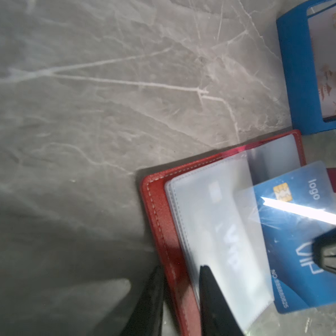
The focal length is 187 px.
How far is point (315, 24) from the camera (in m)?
0.167
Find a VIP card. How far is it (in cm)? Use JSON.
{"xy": [230, 247], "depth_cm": 11.4}
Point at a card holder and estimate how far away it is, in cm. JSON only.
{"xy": [157, 221], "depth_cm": 9.6}
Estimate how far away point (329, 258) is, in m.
0.116
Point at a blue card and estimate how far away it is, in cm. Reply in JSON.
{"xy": [294, 279], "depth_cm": 12.2}
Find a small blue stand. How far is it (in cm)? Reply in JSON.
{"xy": [297, 87], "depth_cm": 17.6}
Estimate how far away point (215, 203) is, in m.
0.112
